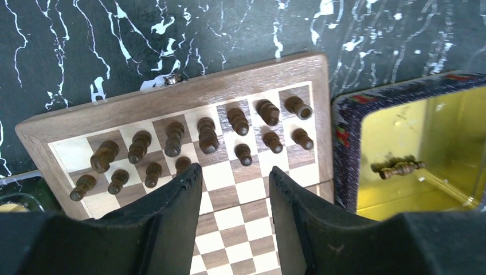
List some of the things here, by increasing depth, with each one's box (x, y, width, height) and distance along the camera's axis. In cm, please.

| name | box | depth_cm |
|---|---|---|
| brown wooden chess piece | [197, 117, 22, 37] | 19.2 |
| wooden chessboard | [16, 53, 317, 221] | 20.0 |
| brown wooden chess piece | [90, 140, 29, 34] | 21.0 |
| brown wooden chess piece | [256, 100, 24, 26] | 21.1 |
| brown wooden chess piece | [227, 108, 22, 28] | 21.9 |
| brown wooden chess piece | [128, 131, 24, 33] | 21.9 |
| brown wooden chess piece | [164, 121, 21, 37] | 22.2 |
| brown wooden chess piece | [69, 175, 28, 27] | 23.1 |
| brown wooden chess piece | [285, 96, 28, 24] | 23.1 |
| brown wooden chess piece | [108, 170, 22, 25] | 23.4 |
| brown wooden chess piece | [144, 162, 18, 26] | 23.8 |
| brown wooden chess piece | [262, 132, 21, 22] | 24.5 |
| brown wooden chess piece | [234, 144, 18, 23] | 24.5 |
| brown wooden chess piece | [292, 128, 21, 22] | 24.7 |
| brown wooden chess piece | [378, 162, 47, 17] | 31.0 |
| yellow box | [333, 73, 153, 147] | 31.6 |

